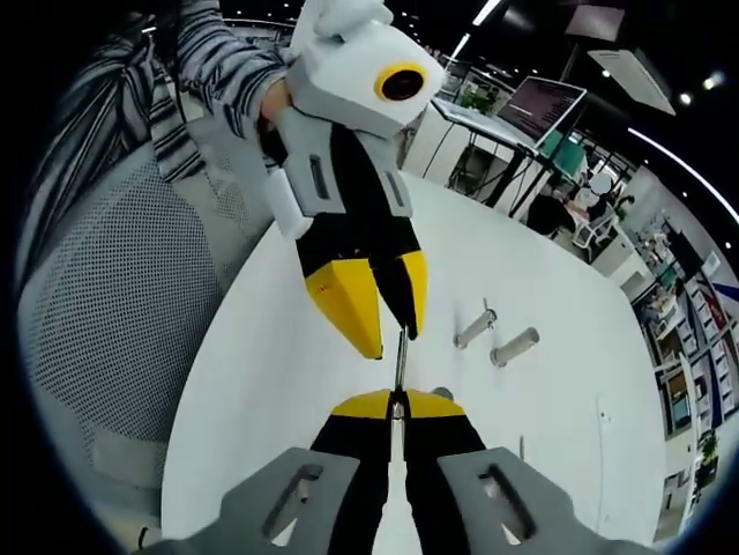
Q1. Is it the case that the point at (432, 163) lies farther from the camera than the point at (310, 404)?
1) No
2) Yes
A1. 2

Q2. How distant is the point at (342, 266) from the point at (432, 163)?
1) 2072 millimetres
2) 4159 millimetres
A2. 1

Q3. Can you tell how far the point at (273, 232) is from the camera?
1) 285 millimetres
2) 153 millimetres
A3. 1

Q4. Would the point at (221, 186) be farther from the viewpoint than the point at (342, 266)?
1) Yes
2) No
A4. 1

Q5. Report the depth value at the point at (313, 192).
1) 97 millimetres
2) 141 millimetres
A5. 1

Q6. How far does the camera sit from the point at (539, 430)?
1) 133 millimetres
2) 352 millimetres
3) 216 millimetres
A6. 3

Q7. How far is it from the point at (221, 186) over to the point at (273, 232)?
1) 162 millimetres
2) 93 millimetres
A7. 2

